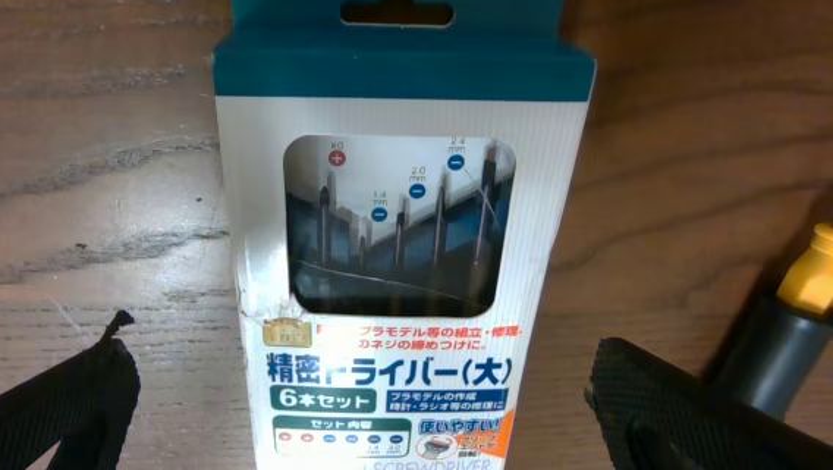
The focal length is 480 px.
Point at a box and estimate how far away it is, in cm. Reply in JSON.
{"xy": [404, 87], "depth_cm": 9.4}
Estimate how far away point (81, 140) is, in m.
0.12
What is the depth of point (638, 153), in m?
0.12
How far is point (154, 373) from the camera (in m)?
0.15
